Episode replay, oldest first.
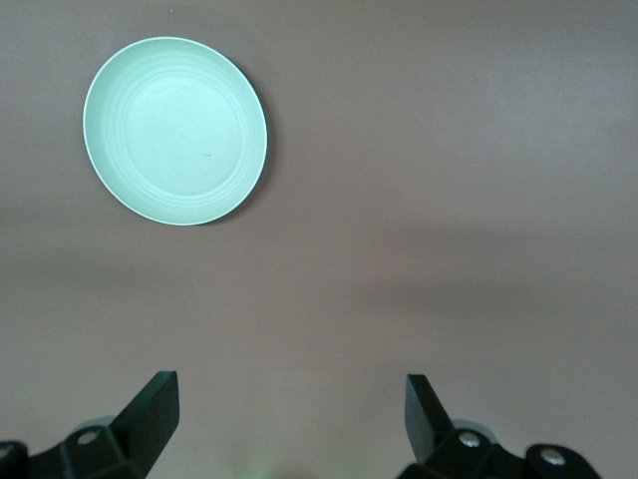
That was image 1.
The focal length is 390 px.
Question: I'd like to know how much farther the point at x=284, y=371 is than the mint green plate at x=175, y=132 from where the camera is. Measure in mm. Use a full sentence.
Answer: The front-to-back separation from the mint green plate at x=175, y=132 back to the point at x=284, y=371 is 98 mm.

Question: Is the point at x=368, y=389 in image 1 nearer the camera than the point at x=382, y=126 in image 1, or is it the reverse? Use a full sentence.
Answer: Of the point at x=368, y=389 in image 1 and the point at x=382, y=126 in image 1, the lower depth value goes to the point at x=382, y=126 in image 1.

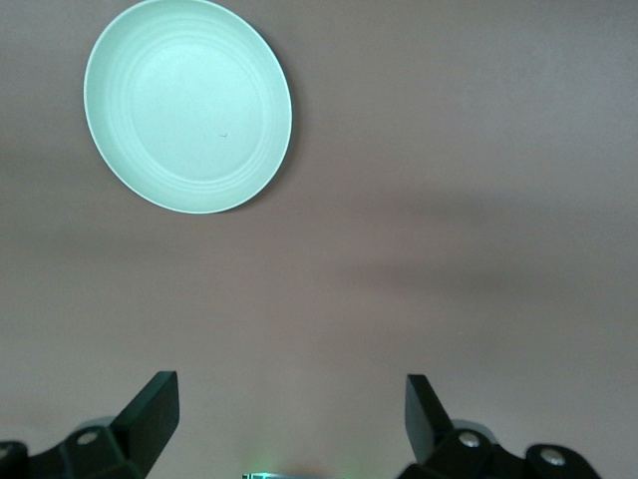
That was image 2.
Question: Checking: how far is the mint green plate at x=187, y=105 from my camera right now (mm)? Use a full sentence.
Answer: Looking through the camera, the mint green plate at x=187, y=105 is about 438 mm away.

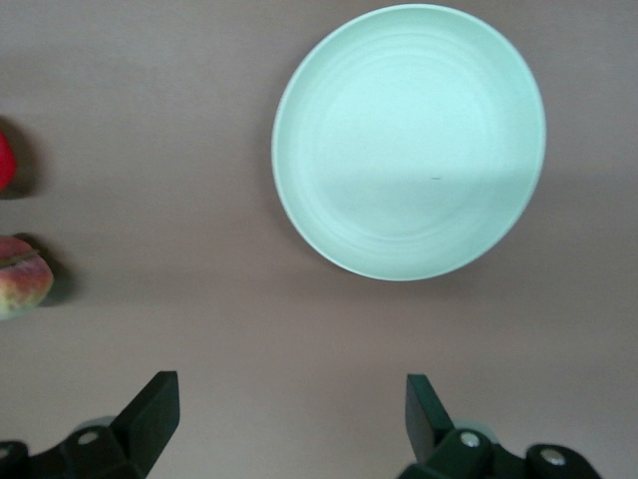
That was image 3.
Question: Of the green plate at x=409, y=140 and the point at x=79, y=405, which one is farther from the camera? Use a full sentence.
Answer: Depth comparison of the point at x=79, y=405 and the green plate at x=409, y=140: the farther is the point at x=79, y=405.

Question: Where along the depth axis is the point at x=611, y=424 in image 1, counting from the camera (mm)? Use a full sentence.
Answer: Measured from the camera, the point at x=611, y=424 in image 1 is 631 mm away.

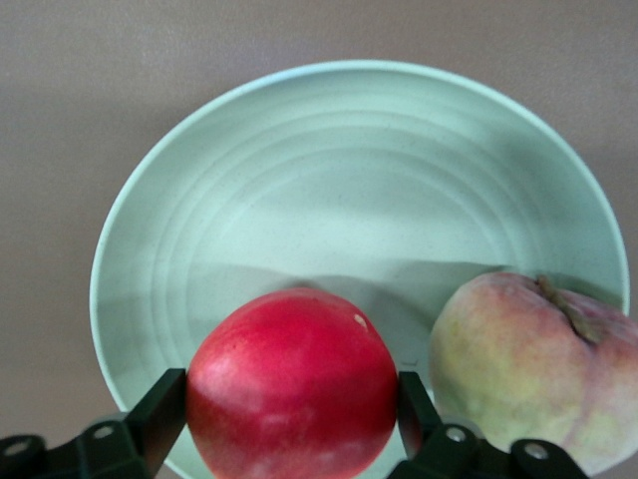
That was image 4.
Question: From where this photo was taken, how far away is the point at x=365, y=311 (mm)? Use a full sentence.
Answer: The point at x=365, y=311 appears at a camera distance of 188 mm.

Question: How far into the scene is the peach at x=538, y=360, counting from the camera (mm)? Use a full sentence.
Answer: The estimated depth of the peach at x=538, y=360 from the camera is 121 mm.

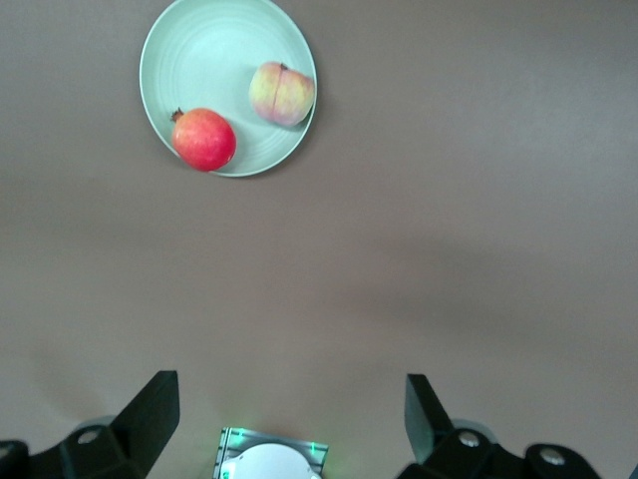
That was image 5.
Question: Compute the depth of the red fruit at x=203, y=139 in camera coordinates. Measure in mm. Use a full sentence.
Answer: Relative to the camera, the red fruit at x=203, y=139 sits at a depth of 474 mm.

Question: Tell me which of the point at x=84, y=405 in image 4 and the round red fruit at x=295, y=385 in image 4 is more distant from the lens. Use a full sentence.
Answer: Comparing the round red fruit at x=295, y=385 in image 4 and the point at x=84, y=405 in image 4, the more distant object is the point at x=84, y=405 in image 4.

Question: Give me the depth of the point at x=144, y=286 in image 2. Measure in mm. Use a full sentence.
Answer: The range from the camera to the point at x=144, y=286 in image 2 is 517 mm.

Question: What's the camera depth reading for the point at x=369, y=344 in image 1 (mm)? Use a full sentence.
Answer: The distance between the lens and the point at x=369, y=344 in image 1 is 584 mm.

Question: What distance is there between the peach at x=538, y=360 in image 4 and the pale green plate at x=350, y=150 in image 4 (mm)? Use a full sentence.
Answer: The peach at x=538, y=360 in image 4 and the pale green plate at x=350, y=150 in image 4 are 102 mm apart.

